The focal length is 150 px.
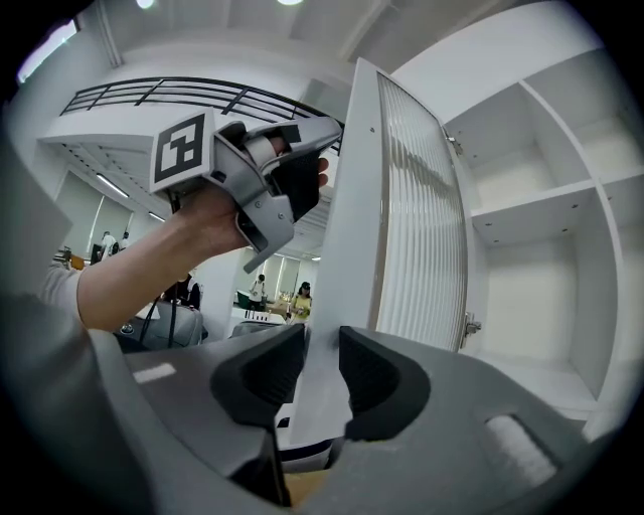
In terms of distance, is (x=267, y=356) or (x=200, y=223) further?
(x=200, y=223)

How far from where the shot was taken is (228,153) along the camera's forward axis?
0.090 meters

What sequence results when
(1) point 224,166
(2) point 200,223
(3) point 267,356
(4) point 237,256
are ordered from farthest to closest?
(4) point 237,256, (2) point 200,223, (1) point 224,166, (3) point 267,356

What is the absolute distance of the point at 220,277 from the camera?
93.5 cm

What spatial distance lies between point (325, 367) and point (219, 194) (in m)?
0.166

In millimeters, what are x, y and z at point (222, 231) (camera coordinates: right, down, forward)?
(-95, -22, 127)

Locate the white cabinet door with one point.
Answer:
[403, 201]

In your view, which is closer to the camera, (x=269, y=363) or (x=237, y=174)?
(x=269, y=363)

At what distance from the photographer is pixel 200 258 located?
132 millimetres

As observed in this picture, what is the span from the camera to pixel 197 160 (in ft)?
0.272

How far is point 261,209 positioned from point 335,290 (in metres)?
0.090

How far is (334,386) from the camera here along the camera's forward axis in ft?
0.331

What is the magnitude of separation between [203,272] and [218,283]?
0.128 metres

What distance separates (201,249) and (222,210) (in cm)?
4.8

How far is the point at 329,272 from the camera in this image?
0.350ft

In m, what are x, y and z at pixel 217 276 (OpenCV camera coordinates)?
(-0.731, 0.142, 0.925)

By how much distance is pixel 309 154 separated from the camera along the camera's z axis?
0.135 meters

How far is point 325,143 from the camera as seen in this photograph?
131 millimetres
